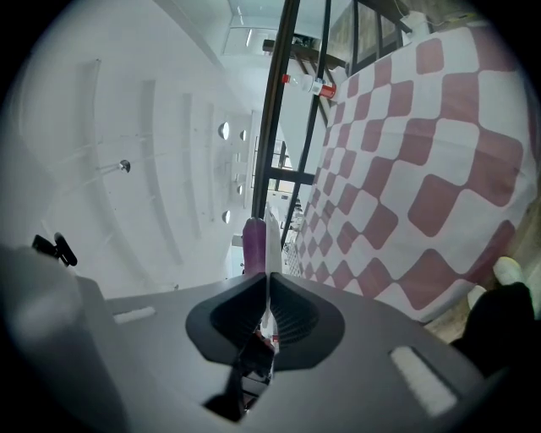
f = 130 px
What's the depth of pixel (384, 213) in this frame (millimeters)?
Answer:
It's about 216 millimeters away.
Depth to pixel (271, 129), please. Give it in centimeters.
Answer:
The depth is 55.4 centimeters.
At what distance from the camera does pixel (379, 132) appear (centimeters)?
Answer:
Looks like 21.8 centimeters.
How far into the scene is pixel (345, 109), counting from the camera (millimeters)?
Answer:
Around 346 millimeters.
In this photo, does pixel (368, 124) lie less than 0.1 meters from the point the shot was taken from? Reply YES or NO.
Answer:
NO
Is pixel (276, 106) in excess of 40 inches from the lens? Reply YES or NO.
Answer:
NO
